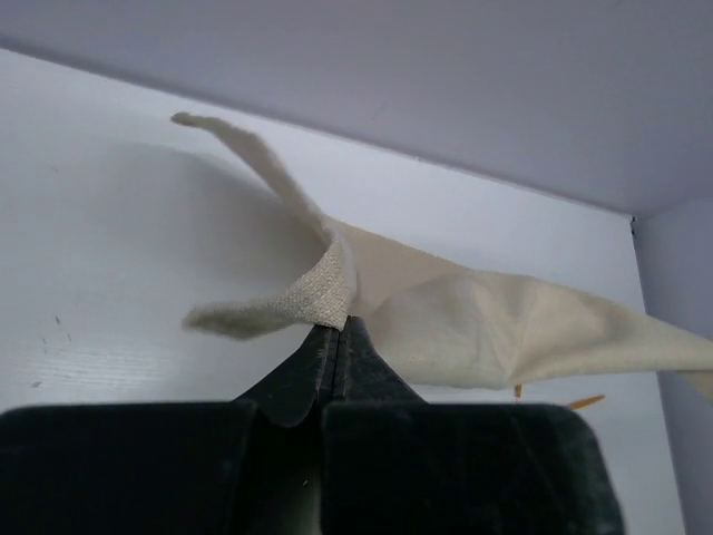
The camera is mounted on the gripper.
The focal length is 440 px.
Depth of the spot at <515, 390> from the viewer? Tell me briefly. 64.6 cm.
Estimate the depth separation of the spot at <495, 216> relative to the spot at <418, 113>. Answer in a sentence. My estimate is 14.6 cm.
Which has more distance from the camera: the spot at <211, 198> or the spot at <45, 271>? Answer in a sentence. The spot at <211, 198> is deeper.
Say whether the spot at <47, 290> sits closer to the lens than the spot at <545, 116> does. (Y/N) Y.
